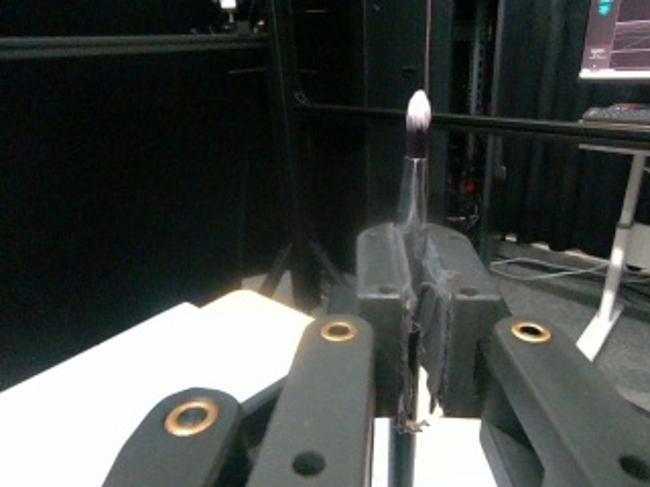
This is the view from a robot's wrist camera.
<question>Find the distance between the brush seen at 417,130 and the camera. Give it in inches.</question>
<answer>about 3.6 in</answer>
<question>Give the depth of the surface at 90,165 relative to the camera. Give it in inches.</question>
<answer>about 44.8 in</answer>
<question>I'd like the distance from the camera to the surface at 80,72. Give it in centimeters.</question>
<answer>about 107.4 cm</answer>
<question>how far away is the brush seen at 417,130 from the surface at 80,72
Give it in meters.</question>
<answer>about 1.203 m</answer>
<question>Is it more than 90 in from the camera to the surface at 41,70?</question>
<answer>no</answer>
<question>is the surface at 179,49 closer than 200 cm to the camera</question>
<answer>yes</answer>
